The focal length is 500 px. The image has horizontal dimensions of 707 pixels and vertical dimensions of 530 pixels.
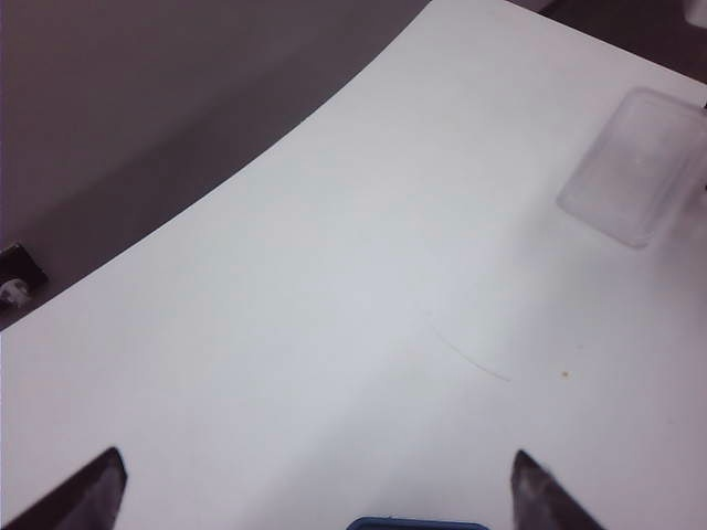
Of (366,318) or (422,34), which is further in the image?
(422,34)

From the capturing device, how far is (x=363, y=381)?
0.28 m

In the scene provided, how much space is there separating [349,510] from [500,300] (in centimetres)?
15.4

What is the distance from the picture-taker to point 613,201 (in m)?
0.38

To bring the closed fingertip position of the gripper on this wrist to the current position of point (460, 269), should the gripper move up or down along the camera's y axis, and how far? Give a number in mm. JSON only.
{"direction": "up", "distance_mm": 36}

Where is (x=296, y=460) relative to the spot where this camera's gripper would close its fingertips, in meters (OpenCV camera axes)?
(-0.025, 0.061, 0.162)

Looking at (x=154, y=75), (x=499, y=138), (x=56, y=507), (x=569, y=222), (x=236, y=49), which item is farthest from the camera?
(x=236, y=49)

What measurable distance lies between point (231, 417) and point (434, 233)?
6.99 inches

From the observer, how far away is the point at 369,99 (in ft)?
1.40

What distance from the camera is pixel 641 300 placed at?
324 mm

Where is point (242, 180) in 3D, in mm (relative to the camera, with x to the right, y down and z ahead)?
(-87, -62, 364)

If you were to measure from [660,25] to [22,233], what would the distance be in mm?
2065

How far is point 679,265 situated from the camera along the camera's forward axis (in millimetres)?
342

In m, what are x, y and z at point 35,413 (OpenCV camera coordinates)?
(-0.171, 0.077, 0.263)

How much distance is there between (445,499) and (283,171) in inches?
9.62

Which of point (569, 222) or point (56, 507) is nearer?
point (56, 507)

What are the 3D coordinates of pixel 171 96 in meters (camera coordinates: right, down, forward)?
(-0.269, -0.240, 0.711)

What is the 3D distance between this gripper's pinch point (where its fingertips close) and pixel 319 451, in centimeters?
17.6

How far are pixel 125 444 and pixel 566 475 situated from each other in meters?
0.23

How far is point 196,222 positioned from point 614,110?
14.12 inches

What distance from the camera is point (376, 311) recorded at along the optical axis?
0.31m

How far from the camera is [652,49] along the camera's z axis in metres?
1.71

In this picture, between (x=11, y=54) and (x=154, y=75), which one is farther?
(x=154, y=75)

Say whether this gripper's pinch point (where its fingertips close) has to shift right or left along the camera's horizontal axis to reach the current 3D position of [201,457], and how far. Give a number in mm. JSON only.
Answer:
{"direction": "left", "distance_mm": 72}

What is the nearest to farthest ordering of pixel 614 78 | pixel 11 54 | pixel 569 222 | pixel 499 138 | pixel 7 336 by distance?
1. pixel 7 336
2. pixel 569 222
3. pixel 499 138
4. pixel 614 78
5. pixel 11 54

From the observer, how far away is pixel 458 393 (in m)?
0.28

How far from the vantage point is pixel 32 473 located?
0.25 meters
